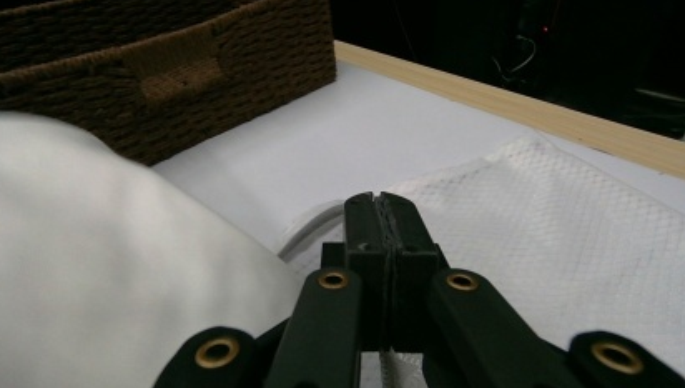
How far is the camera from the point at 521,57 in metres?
1.496

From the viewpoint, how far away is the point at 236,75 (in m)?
0.383

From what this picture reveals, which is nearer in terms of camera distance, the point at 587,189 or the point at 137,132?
the point at 587,189

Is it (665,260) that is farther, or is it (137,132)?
(137,132)

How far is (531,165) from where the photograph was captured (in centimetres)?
29.9

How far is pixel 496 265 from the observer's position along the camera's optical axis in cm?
23.1

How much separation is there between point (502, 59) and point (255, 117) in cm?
139.3

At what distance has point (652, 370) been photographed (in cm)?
5.0

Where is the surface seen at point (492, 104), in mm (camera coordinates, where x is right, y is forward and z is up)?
(179, 431, 107)

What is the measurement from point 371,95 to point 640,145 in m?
0.275

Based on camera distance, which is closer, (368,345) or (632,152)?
(368,345)

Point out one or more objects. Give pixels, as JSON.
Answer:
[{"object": "garment", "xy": [88, 277]}]

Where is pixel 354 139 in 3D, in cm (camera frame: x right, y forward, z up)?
(1.3, 36.6, 5.5)

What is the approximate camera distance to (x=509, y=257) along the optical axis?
236mm

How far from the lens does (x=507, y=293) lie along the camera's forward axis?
0.709ft

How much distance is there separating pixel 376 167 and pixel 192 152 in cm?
19.9

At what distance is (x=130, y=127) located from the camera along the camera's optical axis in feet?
1.107

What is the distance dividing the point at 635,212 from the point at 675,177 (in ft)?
0.197
